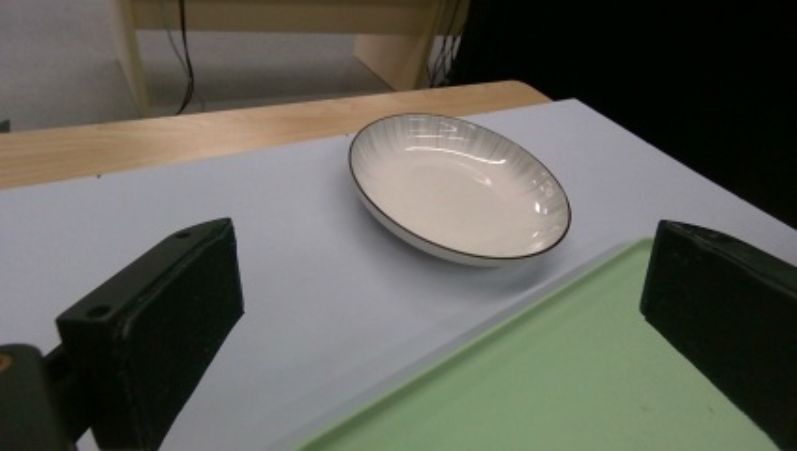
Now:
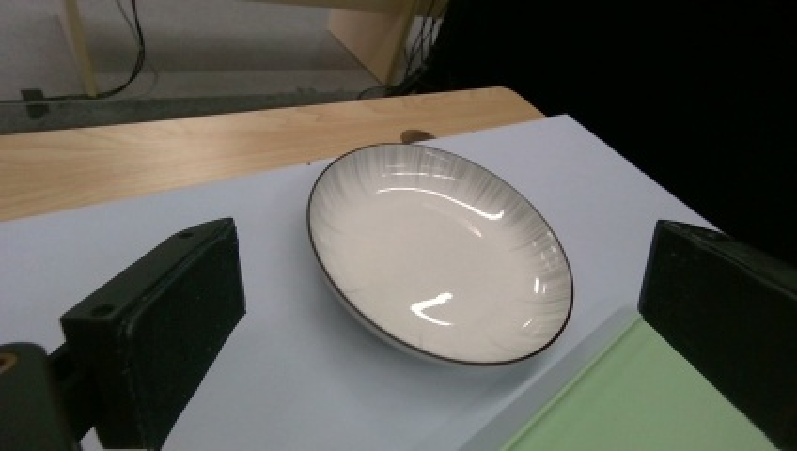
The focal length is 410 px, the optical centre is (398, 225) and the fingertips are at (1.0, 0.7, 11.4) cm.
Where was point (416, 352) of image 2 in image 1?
[442, 249]
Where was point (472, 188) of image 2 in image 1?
[485, 147]
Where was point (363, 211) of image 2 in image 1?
[392, 165]
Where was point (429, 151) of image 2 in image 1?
[446, 119]
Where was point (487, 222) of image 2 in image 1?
[498, 172]
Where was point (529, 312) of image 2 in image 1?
[535, 228]
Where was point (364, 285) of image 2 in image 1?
[398, 213]
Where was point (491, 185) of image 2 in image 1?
[500, 144]
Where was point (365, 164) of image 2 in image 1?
[393, 129]
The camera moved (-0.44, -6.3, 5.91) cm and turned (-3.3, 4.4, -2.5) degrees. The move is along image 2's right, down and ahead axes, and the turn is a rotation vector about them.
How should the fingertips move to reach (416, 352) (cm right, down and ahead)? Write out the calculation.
In image 1: (442, 249)
Lens distortion: small
Corrected for the turn = (442, 249) rotated by (3.3, -4.4, 2.5) degrees = (410, 226)
Shift in y = 226 − 352 = -126 px
Pixels from centre = 226 − 225 = 1 px
Depth = (focal length × move down − pixels from centre × move ahead) ÷ shift = (410 × (-6.3) − 1 × 5.91) ÷ (-126) = (-2583 − 5.91) ÷ (-126) = -2588.91 ÷ (-126) = 20.5 cm
Right of the camera = (x − centre x) × depth ÷ focal length = (416 − 398) × 20.5 ÷ 410 = 0.9 cm
Down from the camera = (y − centre y) × depth ÷ focal length = (352 − 225) × 20.5 ÷ 410 = 6.3 cm
Offset = (right, down, depth) − fingertips = (0.9, 6.3, 20.5) − (1.0, 0.7, 11.4) = (-0.1, 5.6, 9.1) cm
Would closing now pinch that exact spot? no
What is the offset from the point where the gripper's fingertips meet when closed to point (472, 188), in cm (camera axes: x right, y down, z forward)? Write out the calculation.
In image 1: (485, 147)
Lens distortion: small
Corrected for the turn = (485, 147) rotated by (3.3, -4.4, 2.5) degrees = (457, 127)
Shift in y = 127 − 188 = -61 px
Pixels from centre = 127 − 225 = -98 px
Depth = (focal length × move down − pixels from centre × move ahead) ÷ shift = (410 × (-6.3) − (-98) × 5.91) ÷ (-61) = (-2583 − (-579.18)) ÷ (-61) = -2003.82 ÷ (-61) = 32.8 cm
Right of the camera = (x − centre x) × depth ÷ focal length = (472 − 398) × 32.8 ÷ 410 = 5.9 cm
Down from the camera = (y − centre y) × depth ÷ focal length = (188 − 225) × 32.8 ÷ 410 = -3.0 cm
Offset = (right, down, depth) − fingertips = (5.9, -3.0, 32.8) − (1.0, 0.7, 11.4) = (4.9, -3.7, 21.4) cm
Would closing now pinch that exact spot? no
